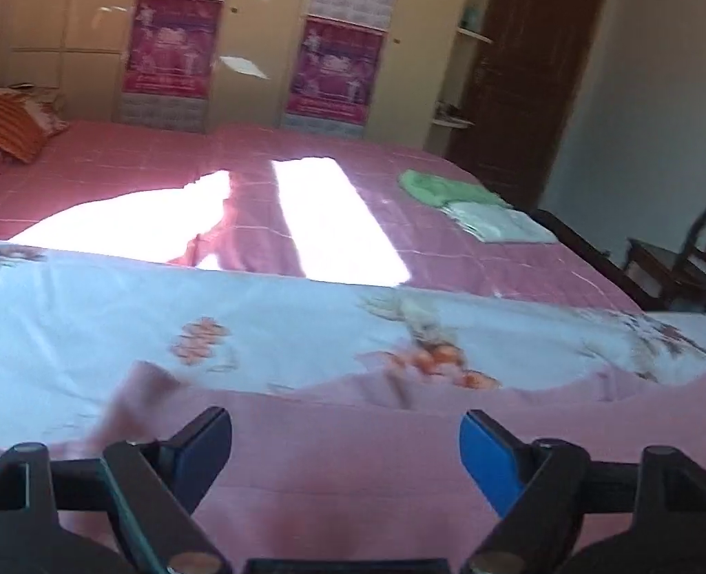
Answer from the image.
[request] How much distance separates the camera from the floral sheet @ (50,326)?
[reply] 23.8 cm
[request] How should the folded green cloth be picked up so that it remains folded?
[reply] Support it from underneath and keep it level.
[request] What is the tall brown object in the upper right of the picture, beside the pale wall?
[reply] It is a brown door.
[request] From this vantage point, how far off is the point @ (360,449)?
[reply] 22.0 cm
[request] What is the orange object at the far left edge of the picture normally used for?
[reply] It appears to be a cushion, which is normally used for support or comfort when resting.
